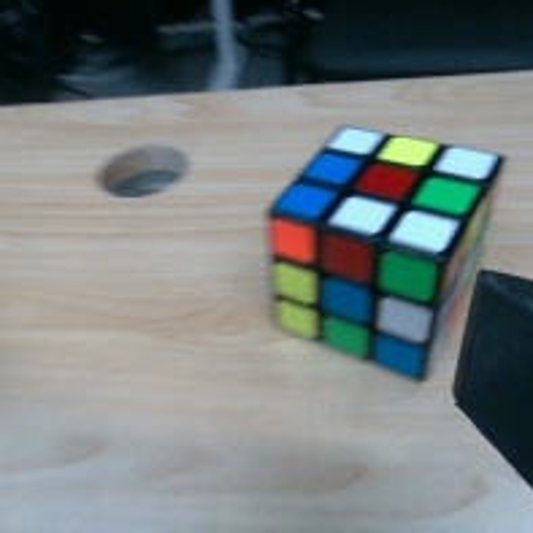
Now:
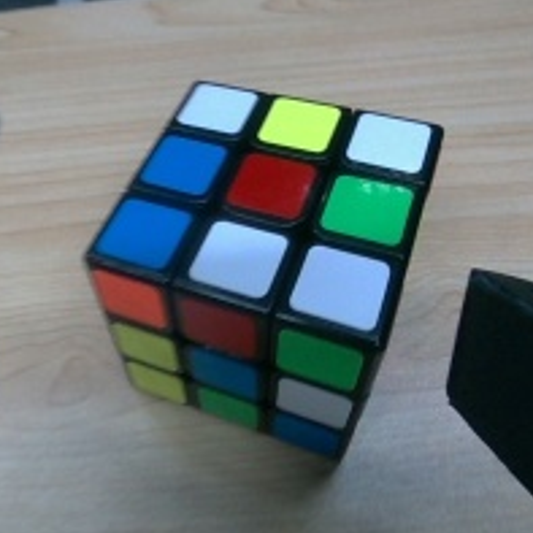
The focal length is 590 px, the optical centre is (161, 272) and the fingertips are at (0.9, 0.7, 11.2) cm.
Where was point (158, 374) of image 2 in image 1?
[299, 310]
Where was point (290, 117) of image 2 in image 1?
[403, 147]
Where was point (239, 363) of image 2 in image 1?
[357, 288]
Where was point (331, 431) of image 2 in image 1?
[416, 346]
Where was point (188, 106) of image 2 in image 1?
[334, 139]
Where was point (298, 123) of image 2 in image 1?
[408, 150]
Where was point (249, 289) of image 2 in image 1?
[366, 230]
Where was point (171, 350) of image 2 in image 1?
[313, 283]
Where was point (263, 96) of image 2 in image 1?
[387, 135]
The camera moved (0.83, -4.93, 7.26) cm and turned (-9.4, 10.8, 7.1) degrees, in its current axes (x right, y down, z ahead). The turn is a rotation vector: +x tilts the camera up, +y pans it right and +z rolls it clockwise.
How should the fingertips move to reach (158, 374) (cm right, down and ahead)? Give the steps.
Same point in image 1: (299, 310)
Lens distortion: small
With the camera's turn undone = (299, 310) rotated by (9.4, -10.8, -7.1) degrees = (183, 203)
Disparity in y = 203 - 374 = -171 px
Pixels from centre = 203 - 272 = -69 px
Depth = (focal length × move down - pixels from centre × move ahead) / disparity = (590 × (-4.93) - (-69) × 7.26) / (-171) = (-2908.7 - (-500.94)) / (-171) = -2407.76 / (-171) = 14.1 cm
Right of the camera = (x - centre x) × depth / focal length = (158 - 161) × 14.1 / 590 = -0.1 cm
Down from the camera = (y - centre y) × depth / focal length = (374 - 272) × 14.1 / 590 = 2.4 cm
From the fingertips = (right, down, depth) - fingertips = (-0.1, 2.4, 14.1) - (0.9, 0.7, 11.2) = (-1.0, 1.7, 2.9) cm
Would closing now pinch that exact spot? no
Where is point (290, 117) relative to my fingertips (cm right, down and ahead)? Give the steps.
Same point in image 1: (403, 147)
Lens distortion: small
With the camera's turn undone = (403, 147) rotated by (9.4, -10.8, -7.1) degrees = (267, 29)
Disparity in y = 29 - 117 = -88 px
Pixels from centre = 29 - 272 = -243 px
Depth = (focal length × move down - pixels from centre × move ahead) / disparity = (590 × (-4.93) - (-243) × 7.26) / (-88) = (-2908.7 - (-1764.18)) / (-88) = -1144.52 / (-88) = 13.0 cm
Right of the camera = (x - centre x) × depth / focal length = (290 - 161) × 13.0 / 590 = 2.8 cm
Down from the camera = (y - centre y) × depth / focal length = (117 - 272) × 13.0 / 590 = -3.4 cm
From the fingertips = (right, down, depth) - fingertips = (2.8, -3.4, 13.0) - (0.9, 0.7, 11.2) = (1.9, -4.1, 1.8) cm
Would closing now pinch that exact spot? no
